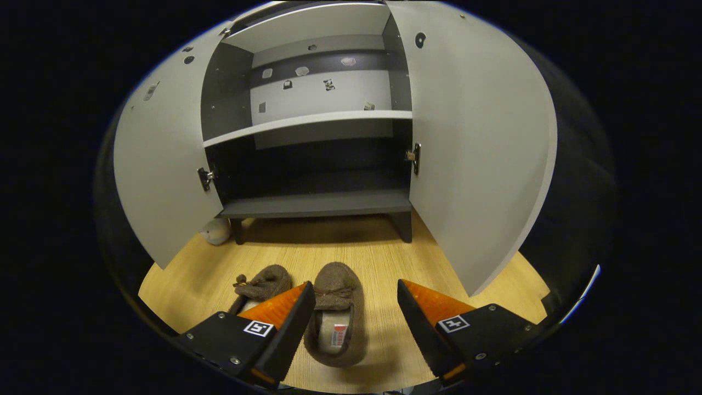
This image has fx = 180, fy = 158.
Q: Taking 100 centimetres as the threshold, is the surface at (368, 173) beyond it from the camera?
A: Nope.
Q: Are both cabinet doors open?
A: Yes, both are open.
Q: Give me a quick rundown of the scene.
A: A small white and dark grey cabinet stands with its doors swung open and its shelves mostly bare. A pair of brown moccasin-style shoes sits in front of it on a light wood-look surface. The gripper's two black and orange fingers reach in from the bottom.
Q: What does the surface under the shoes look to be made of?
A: Light wood or wood laminate.
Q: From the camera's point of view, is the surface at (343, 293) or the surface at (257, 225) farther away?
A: surface at (257, 225)
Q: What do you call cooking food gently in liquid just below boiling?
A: Simmering.
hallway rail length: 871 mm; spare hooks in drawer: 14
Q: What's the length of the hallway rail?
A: The hallway rail is 871 mm long.
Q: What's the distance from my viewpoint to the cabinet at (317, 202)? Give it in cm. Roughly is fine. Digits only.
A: 38
